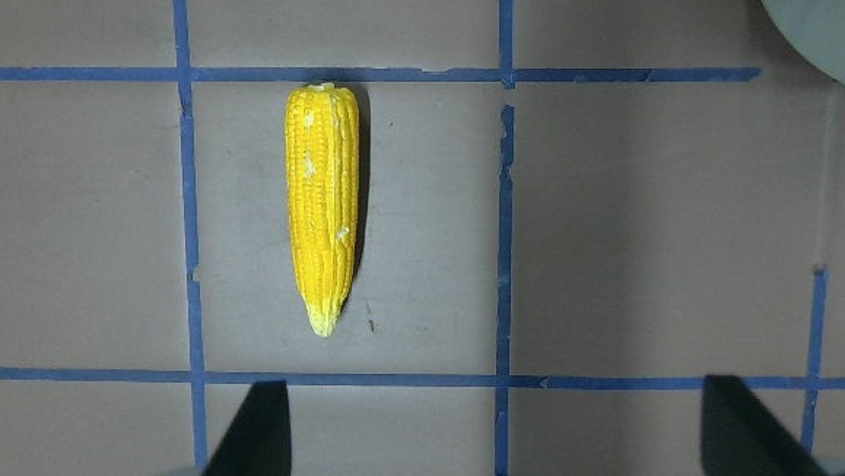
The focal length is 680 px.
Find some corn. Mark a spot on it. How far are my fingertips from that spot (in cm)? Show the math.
Where the fingertips would meet: pixel (489, 394), depth ~ 16.0 cm
Corn: pixel (321, 120), depth ~ 45.4 cm
Forward = object depth - fingertip depth = 45.4 - 16.0 = 29.4 cm
Right of the fingertips ~ -9.0 cm
Down from the fingertips ~ -7.8 cm
Total distance = sqrt(forward**2 + right**2 + down**2) = sqrt(29.4**2 + (-9.0)**2 + (-7.8)**2) = 31.7 cm
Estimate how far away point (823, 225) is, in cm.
50.4
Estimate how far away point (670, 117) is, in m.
0.494
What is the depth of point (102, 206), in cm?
51.3
